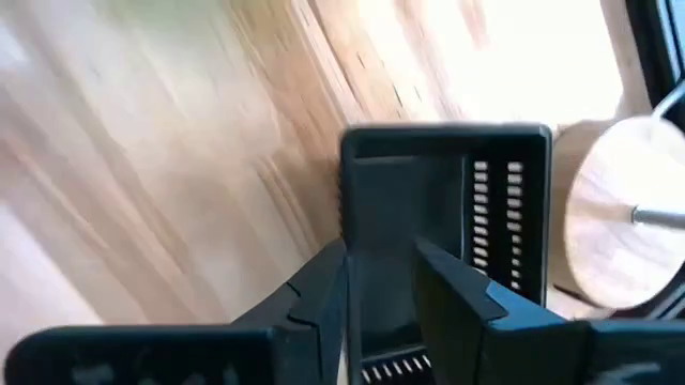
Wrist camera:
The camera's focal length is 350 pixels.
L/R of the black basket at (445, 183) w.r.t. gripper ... right
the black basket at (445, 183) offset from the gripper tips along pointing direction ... 12.0 cm
